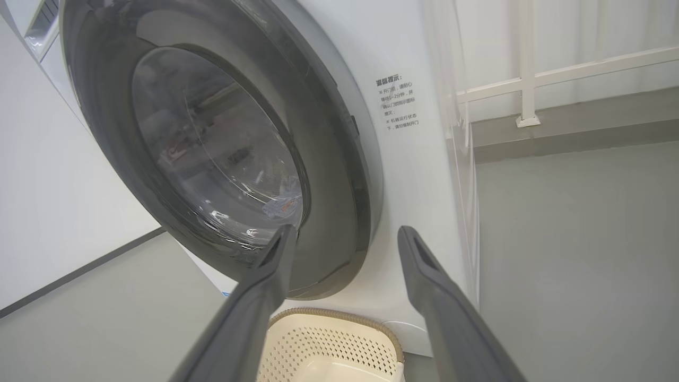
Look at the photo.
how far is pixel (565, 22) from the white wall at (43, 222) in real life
My estimate is 2.356 meters.
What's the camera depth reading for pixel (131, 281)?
I'd estimate 1.245 meters.
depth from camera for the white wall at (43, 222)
It's 1.232 meters away.
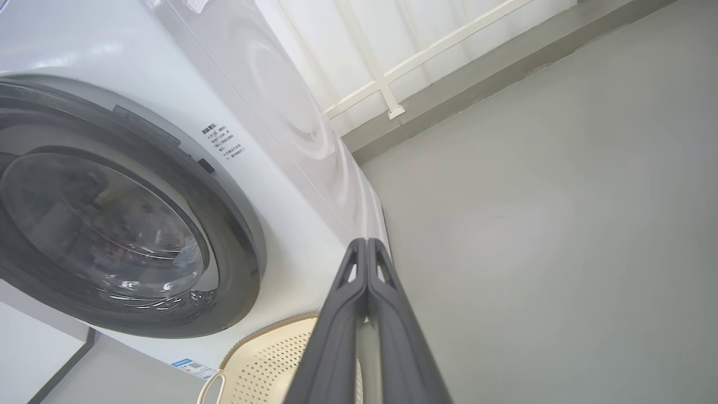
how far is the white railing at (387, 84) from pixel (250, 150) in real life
My estimate is 1.008 meters.
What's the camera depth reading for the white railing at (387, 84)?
I'd estimate 1.183 meters.
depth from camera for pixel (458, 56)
It's 1.214 meters away.
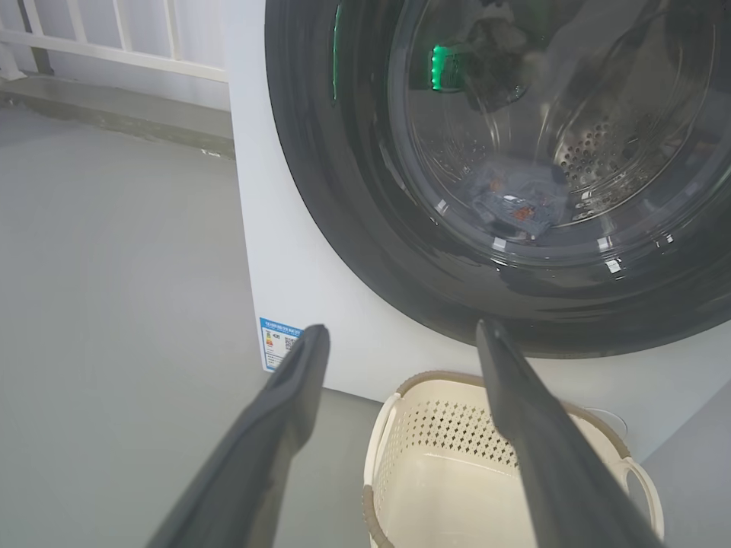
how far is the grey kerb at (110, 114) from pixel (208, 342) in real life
My estimate is 1.056 meters.
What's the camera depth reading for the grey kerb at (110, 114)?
I'd estimate 1.310 meters.
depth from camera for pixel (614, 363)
It's 0.402 meters away.
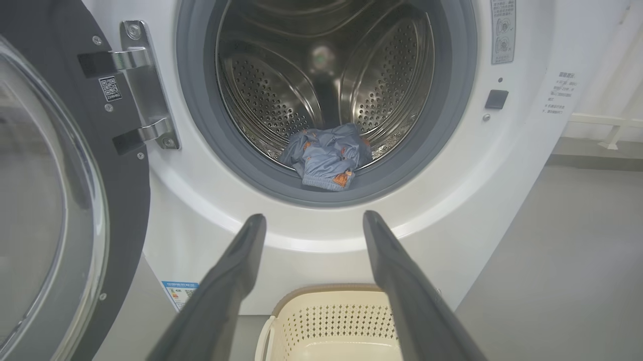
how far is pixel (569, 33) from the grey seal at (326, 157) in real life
My estimate is 0.307 meters.
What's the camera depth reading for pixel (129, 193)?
I'd estimate 0.254 meters.
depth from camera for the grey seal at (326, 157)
It's 0.377 meters away.
